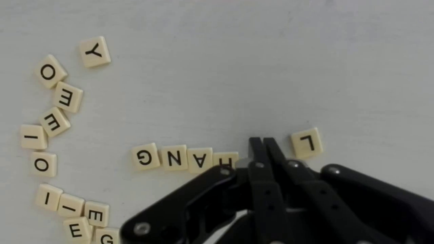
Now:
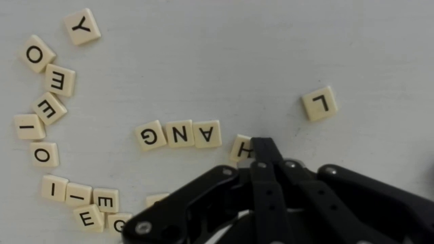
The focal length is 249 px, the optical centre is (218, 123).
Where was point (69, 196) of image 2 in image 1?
[61, 206]
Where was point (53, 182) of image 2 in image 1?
[48, 191]
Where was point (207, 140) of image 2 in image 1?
[200, 166]
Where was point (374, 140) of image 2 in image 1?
hidden
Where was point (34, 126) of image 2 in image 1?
[37, 137]
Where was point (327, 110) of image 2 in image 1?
[312, 150]
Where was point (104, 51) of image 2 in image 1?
[112, 75]
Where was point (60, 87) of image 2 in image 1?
[67, 104]
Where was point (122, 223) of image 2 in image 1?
[109, 238]
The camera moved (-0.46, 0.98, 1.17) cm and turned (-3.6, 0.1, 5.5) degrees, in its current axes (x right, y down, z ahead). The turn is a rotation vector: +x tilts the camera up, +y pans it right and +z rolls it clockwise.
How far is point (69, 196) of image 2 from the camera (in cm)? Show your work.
In image 1: (61, 206)
Lens distortion: small
With the camera's turn undone = (61, 206) rotated by (3.6, -0.1, -5.5) degrees = (71, 203)
Disparity in y = 203 − 196 = 7 px, too small to triangulate
Depth by eye ≈ 19.4 cm
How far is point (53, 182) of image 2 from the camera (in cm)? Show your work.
In image 1: (48, 191)
Lens distortion: small
With the camera's turn undone = (48, 191) rotated by (3.6, -0.1, -5.5) degrees = (57, 190)
Disparity in y = 190 − 182 = 8 px, too small to triangulate
Depth by eye ≈ 19.2 cm
